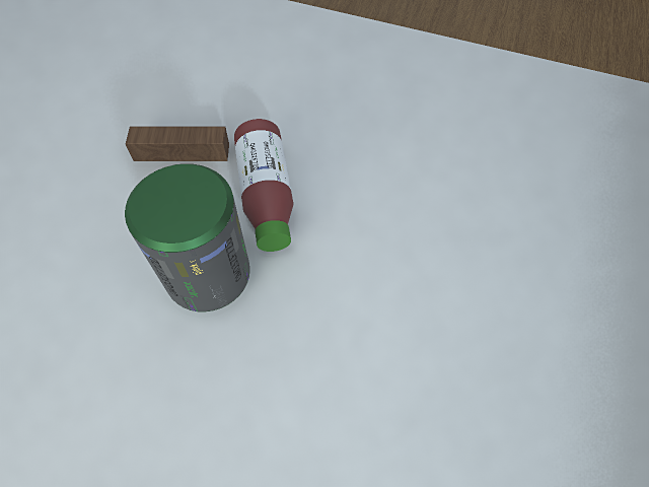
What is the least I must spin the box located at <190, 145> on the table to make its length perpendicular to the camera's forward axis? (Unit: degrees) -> 1 deg
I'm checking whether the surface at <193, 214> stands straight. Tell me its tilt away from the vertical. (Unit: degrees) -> 90 deg
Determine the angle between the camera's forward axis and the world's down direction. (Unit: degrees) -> 30 deg
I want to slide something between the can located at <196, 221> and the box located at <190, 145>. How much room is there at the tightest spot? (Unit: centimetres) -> 9.1 cm
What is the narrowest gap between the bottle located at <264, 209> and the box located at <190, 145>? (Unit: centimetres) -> 0.9 cm
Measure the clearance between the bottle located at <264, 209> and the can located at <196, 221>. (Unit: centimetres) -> 1.0 cm
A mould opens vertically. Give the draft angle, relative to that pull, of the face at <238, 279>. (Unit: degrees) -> 0 deg
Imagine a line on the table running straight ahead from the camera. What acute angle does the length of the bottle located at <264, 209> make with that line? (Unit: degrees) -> 13 deg
